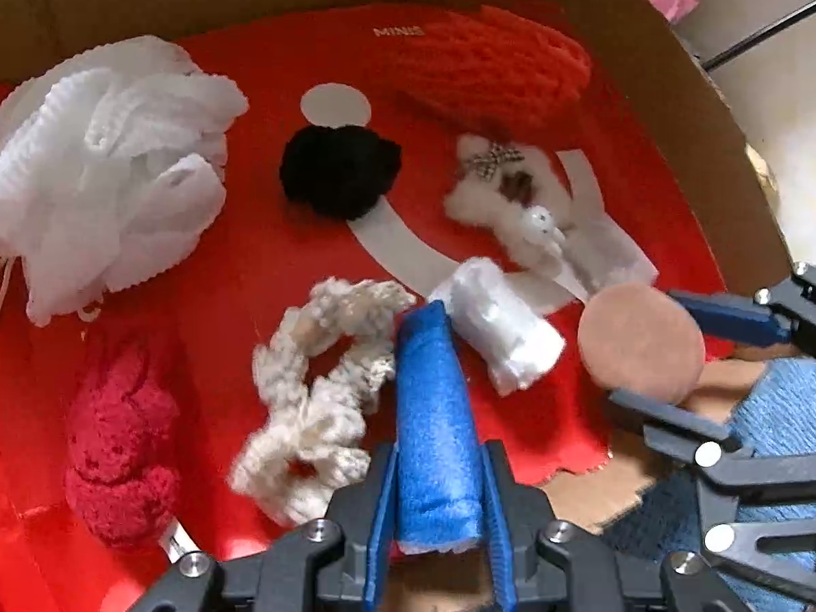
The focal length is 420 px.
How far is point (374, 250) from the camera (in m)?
0.15
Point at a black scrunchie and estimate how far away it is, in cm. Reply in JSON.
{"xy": [338, 173], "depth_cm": 12.6}
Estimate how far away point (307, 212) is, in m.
0.15
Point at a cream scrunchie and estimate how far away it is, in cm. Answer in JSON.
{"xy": [321, 406], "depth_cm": 11.5}
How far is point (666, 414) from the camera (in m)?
0.12
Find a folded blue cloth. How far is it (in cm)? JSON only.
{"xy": [434, 419], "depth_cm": 11.1}
